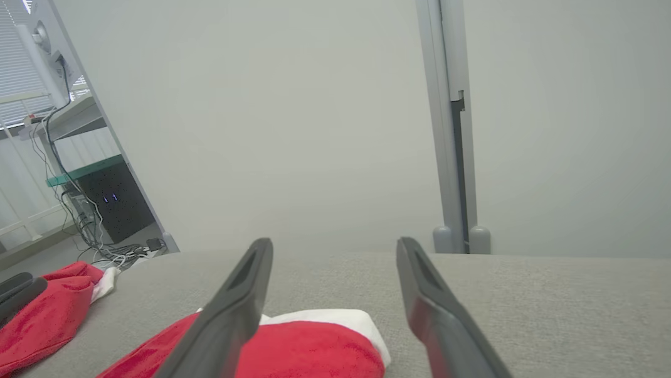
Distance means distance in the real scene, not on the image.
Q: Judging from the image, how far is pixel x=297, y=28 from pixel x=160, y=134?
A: Roughly 55.6 cm in a straight line.
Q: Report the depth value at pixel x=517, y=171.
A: Looks like 56.0 cm.
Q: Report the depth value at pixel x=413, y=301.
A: Close to 8.3 cm.
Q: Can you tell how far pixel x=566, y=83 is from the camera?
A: About 48.4 cm.
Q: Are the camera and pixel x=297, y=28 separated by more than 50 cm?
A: yes
